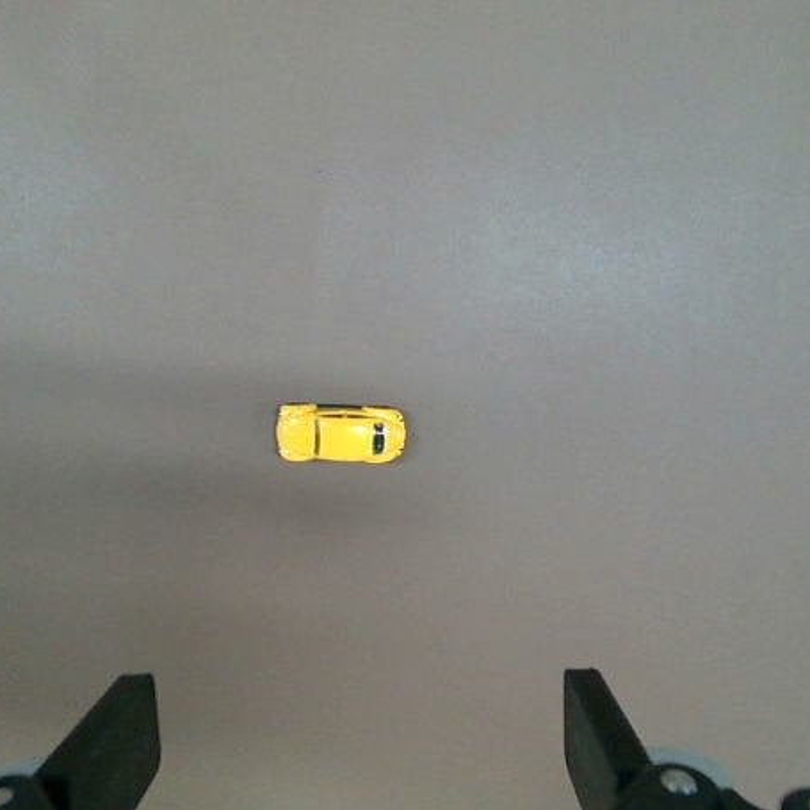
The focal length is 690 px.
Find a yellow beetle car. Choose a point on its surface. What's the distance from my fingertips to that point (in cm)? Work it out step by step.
Where the fingertips would meet: pixel (363, 680), depth ≈ 16.4 cm
Yellow beetle car: pixel (315, 431), depth ≈ 54.1 cm
Forward = object depth − fingertip depth = 54.1 − 16.4 = 37.7 cm
Right of the fingertips ≈ -6.2 cm
Down from the fingertips ≈ -5.8 cm
Distance = √(forward² + right² + down²) = √(37.7² + (-6.2)² + (-5.8)²) = 38.6 cm
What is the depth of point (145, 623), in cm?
62.5
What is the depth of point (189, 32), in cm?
54.2
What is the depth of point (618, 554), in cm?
59.0
